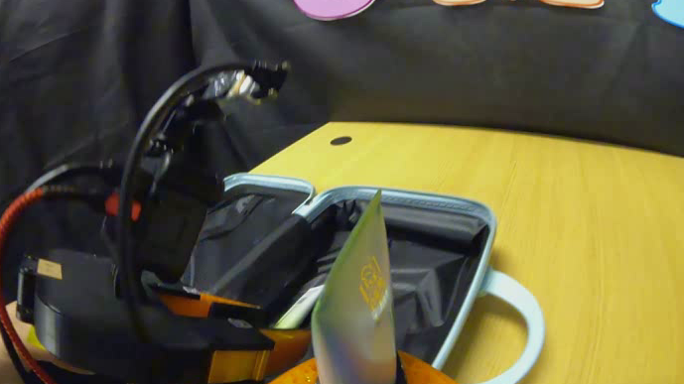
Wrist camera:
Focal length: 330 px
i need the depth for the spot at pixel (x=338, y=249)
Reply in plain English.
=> It's roughly 15.9 inches from the lens.
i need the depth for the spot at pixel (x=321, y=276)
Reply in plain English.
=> It's roughly 14.4 inches from the lens.
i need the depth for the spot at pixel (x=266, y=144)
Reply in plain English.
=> It's roughly 36.8 inches from the lens.
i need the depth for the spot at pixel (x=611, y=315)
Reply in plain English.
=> It's roughly 8.5 inches from the lens.
